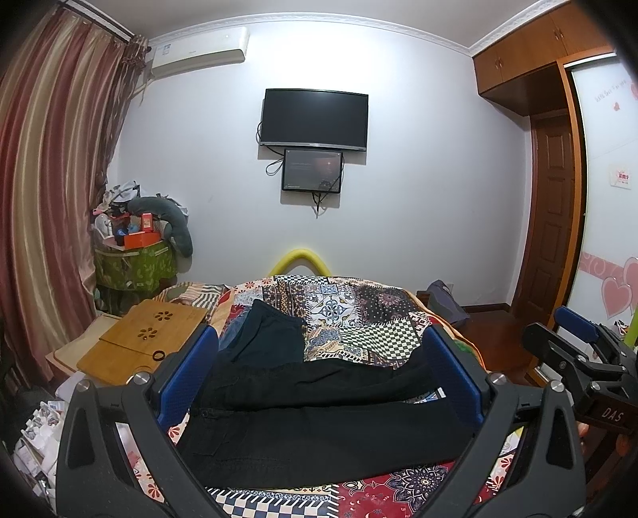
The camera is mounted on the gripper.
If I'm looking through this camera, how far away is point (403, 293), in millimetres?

About 1020 millimetres

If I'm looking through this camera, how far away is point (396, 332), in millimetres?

About 778 millimetres

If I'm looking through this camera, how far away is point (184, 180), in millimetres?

About 1593 millimetres

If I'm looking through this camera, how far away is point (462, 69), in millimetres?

About 1435 millimetres

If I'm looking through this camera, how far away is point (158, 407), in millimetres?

About 59 millimetres

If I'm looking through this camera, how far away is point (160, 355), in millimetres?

About 587 millimetres

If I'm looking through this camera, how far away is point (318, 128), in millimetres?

About 1504 millimetres

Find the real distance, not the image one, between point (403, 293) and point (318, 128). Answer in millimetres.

About 1197 millimetres

